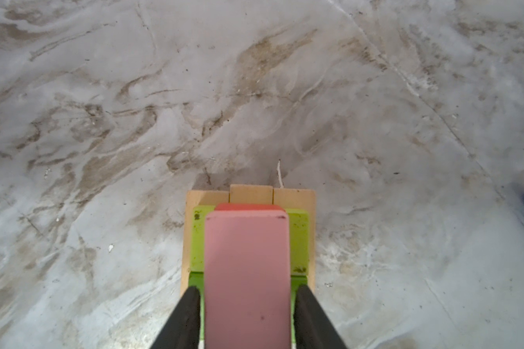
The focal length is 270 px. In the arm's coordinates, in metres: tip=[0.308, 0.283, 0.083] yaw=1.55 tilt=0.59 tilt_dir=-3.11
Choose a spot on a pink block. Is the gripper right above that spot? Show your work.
Pink block: pixel (247, 237)
Where the gripper would land: (244, 301)
Offset right in the picture: about 0.002 m
Offset up in the picture: about 0.022 m
Picture right, in the arm's axes = (cos(yaw), sin(yaw)) = (cos(1.55), sin(1.55)) = (0.021, 1.000)
Picture up, in the arm's axes = (-sin(yaw), cos(yaw)) = (-1.000, 0.021)
Move = offset right * picture right + offset up * picture up = 0.002 * (0.021, 1.000) + 0.022 * (-1.000, 0.021) = (-0.022, 0.002) m
New position = tip + move = (0.308, 0.283) + (-0.022, 0.002) = (0.286, 0.285) m
Length of the move = sqrt((-0.022)^2 + 0.002^2) = 0.022 m
Lined up (within 0.02 m)? 0.022 >= 0.02, so no
